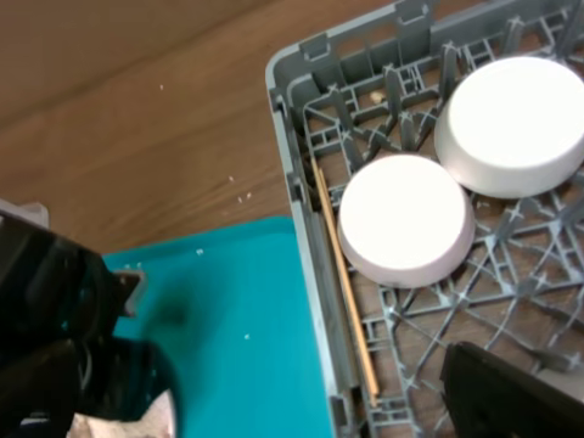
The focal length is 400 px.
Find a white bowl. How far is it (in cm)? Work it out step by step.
Position in the image: (515, 121)
Endpoints: (513, 57), (513, 197)
Apparent size = 197 - 57 = 140 px
True size ≈ 11.2 cm
Depth = focal length * true size / apparent size = 400 * 11.2 / 140 = 32.0 cm
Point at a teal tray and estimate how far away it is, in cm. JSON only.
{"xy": [223, 316], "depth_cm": 45.4}
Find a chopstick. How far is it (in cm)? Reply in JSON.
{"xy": [364, 354], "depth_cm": 36.5}
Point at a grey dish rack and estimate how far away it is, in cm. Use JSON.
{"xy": [548, 293], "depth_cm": 33.6}
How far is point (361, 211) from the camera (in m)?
0.329
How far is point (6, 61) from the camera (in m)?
0.598
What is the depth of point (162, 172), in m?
0.553
